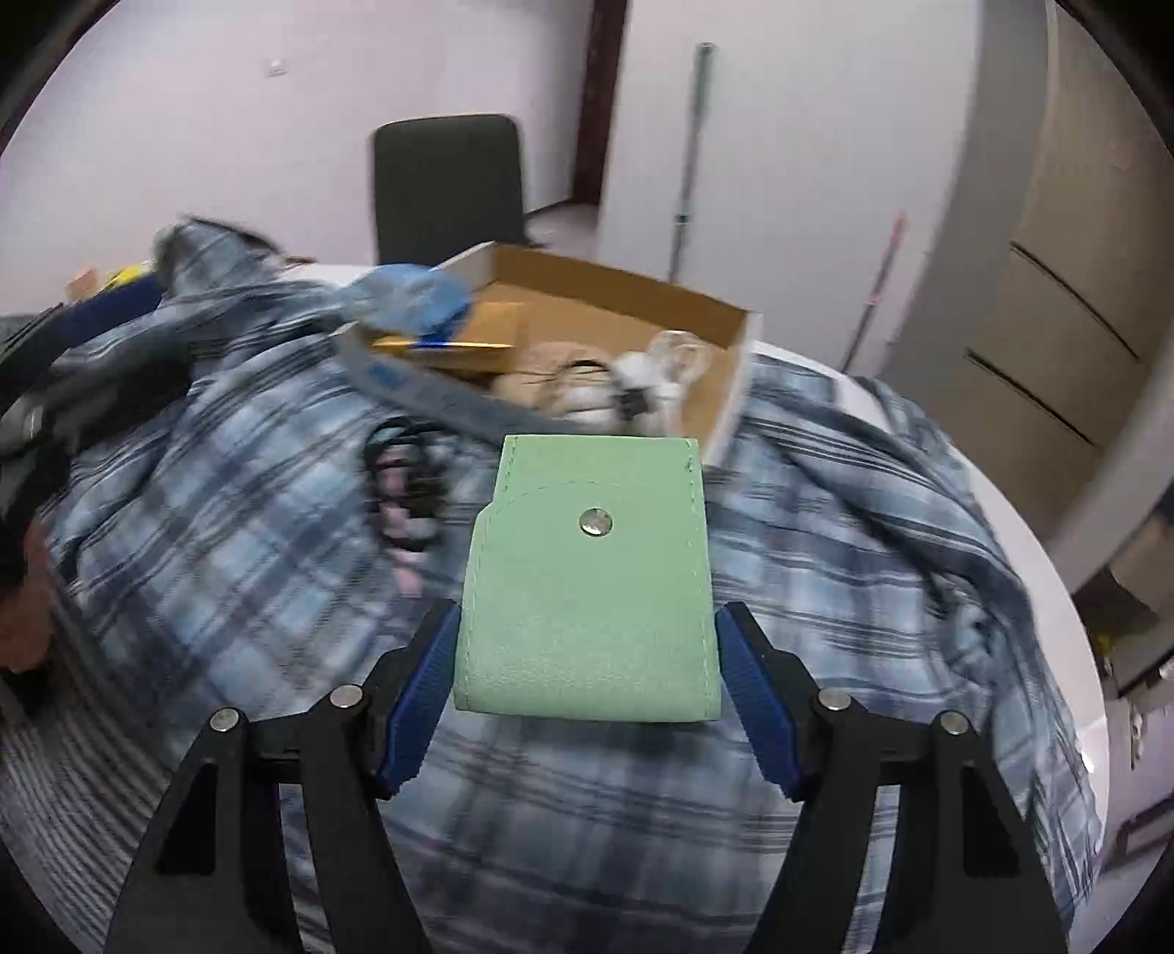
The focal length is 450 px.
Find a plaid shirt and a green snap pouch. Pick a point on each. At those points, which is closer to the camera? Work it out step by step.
Plaid shirt: pixel (844, 558), depth ≈ 22.1 cm
Green snap pouch: pixel (587, 580), depth ≈ 12.3 cm
Depths: 12.3 < 22.1
Closer to the camera: green snap pouch
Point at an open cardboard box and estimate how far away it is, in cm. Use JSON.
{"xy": [624, 290], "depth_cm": 33.8}
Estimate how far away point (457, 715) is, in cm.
14.9
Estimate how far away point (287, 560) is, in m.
0.181
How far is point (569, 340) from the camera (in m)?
0.320
